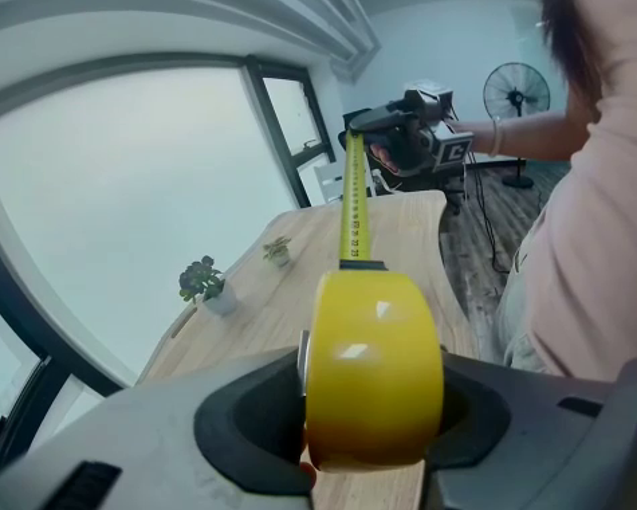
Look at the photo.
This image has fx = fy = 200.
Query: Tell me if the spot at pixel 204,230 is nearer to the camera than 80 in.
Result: Yep
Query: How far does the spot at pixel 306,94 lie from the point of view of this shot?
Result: 1792 mm
